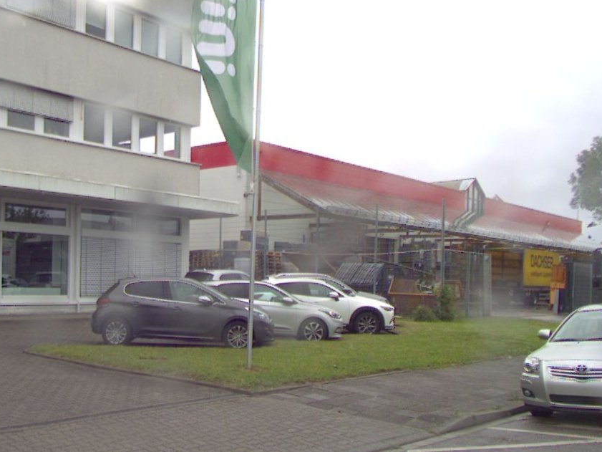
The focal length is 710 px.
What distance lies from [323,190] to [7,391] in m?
39.9

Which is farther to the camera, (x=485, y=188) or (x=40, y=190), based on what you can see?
(x=485, y=188)

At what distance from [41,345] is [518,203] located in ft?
221

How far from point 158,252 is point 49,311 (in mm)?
5621

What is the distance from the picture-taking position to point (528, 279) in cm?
4982

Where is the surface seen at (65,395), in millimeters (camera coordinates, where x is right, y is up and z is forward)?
(-2891, -2015, 8358)

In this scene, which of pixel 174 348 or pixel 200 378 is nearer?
pixel 200 378

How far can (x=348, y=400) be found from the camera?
9454mm

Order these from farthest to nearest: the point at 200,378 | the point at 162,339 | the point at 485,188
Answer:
the point at 485,188 → the point at 162,339 → the point at 200,378

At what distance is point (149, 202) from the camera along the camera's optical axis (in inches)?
936

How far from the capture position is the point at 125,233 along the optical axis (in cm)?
2533

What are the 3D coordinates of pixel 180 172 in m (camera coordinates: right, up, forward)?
(-4.71, 2.04, 27.75)

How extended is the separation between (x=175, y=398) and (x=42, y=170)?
51.5 ft

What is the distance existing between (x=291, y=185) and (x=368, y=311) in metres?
25.6

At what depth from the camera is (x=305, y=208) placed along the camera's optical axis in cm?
4468

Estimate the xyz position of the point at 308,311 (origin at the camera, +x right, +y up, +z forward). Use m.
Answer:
(0.14, -1.95, 17.14)

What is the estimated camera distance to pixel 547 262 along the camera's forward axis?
2090 inches

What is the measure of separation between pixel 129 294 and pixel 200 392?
566cm

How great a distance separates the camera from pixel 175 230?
28.1 metres

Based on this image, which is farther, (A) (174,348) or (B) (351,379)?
(A) (174,348)

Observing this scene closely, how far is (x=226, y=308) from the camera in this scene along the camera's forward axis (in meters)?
14.6

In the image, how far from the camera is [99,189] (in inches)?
862

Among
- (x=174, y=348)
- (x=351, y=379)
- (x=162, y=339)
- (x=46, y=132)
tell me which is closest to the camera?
(x=351, y=379)
